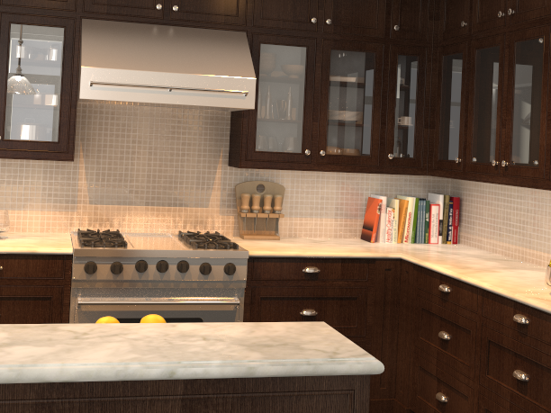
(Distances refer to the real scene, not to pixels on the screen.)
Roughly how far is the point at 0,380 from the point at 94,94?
2.82 metres

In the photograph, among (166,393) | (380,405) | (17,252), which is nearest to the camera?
(166,393)

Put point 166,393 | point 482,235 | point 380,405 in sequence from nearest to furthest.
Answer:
point 166,393 → point 380,405 → point 482,235

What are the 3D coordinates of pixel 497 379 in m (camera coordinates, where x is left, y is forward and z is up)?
(-0.98, 3.65, -0.75)

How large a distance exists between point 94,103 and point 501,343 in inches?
102

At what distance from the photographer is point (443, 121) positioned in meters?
4.76

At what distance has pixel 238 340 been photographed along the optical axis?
65.5 inches

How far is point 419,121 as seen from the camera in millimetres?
4863

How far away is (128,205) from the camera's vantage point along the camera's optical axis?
4.72 meters

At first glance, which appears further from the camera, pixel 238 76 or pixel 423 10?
pixel 423 10

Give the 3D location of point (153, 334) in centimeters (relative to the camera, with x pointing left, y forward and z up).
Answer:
(25, 167, -26)

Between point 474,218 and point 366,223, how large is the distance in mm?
657

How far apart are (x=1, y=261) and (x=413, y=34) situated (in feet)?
8.87

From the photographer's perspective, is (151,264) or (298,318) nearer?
(151,264)

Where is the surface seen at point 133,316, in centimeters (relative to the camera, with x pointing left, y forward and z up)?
(73, 417, -56)

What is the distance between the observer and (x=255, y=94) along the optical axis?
168 inches

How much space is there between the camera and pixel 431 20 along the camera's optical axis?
15.8 ft

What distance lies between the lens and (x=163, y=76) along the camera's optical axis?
412cm

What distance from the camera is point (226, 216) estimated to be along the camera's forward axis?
16.1ft

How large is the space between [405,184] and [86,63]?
7.36ft

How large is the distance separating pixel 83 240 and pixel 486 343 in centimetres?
205

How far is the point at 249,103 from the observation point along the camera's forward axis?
4.26m
